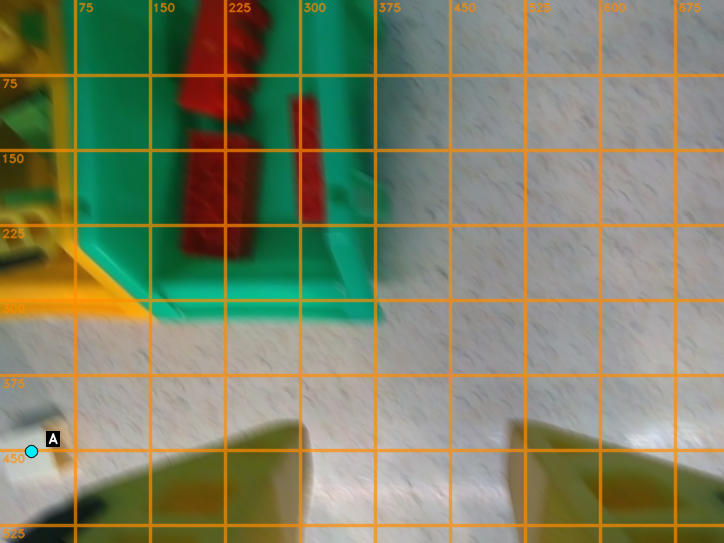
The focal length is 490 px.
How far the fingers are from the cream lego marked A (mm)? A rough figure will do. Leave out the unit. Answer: 320
